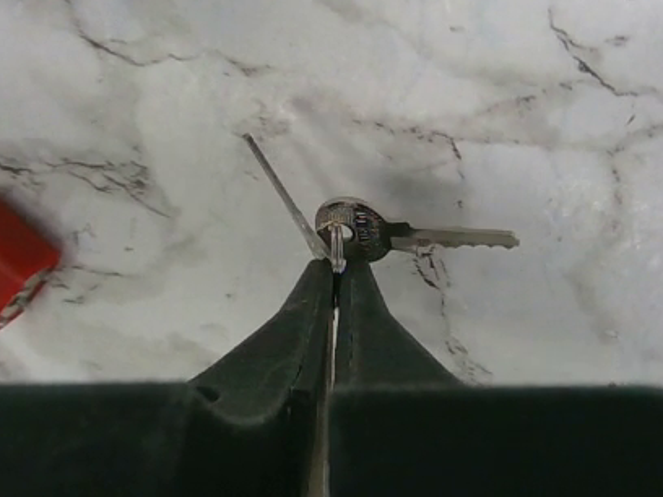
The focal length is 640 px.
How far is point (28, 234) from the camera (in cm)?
19.2
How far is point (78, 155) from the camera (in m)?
0.188
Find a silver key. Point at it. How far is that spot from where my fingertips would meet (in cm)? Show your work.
Where the fingertips would meet: at (342, 278), depth: about 14.9 cm
Silver key: at (369, 234), depth: about 17.1 cm
Ahead = object depth - fingertip depth = 17.1 - 14.9 = 2.2 cm
Right of the fingertips: about 0.6 cm
Down from the fingertips: about -0.9 cm
Total distance = sqrt(ahead^2 + right^2 + down^2) = sqrt(2.2^2 + 0.6^2 + (-0.9)^2) = 2.5 cm
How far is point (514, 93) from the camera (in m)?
0.164
